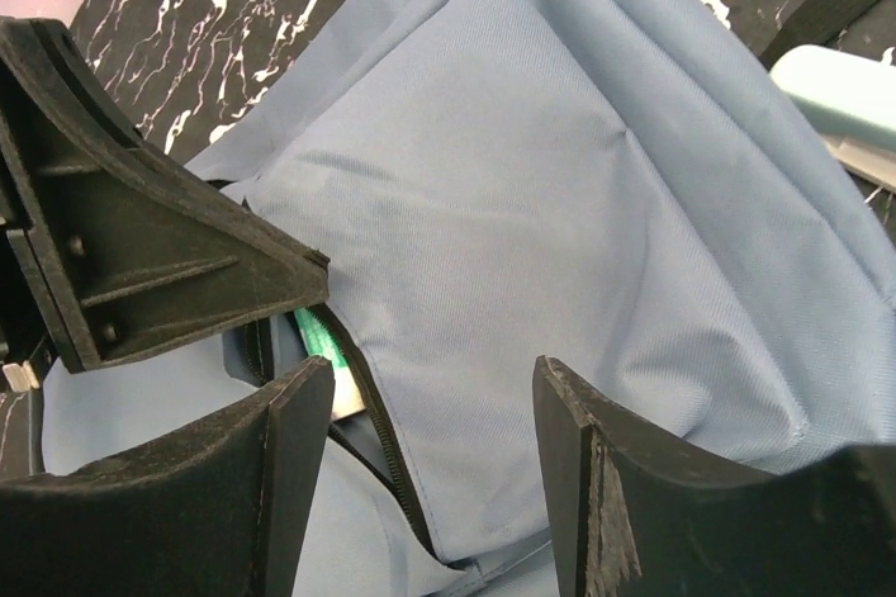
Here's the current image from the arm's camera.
Input: Approach-axis distance from fingertips to the zipper track at (399, 483), please. Give it in m. Tell me briefly.
Output: 0.007 m forward.
Input: Are you pointing at the zipper track at (399, 483) closely enough that the miss is under 0.05 m? Return a boolean.
Output: False
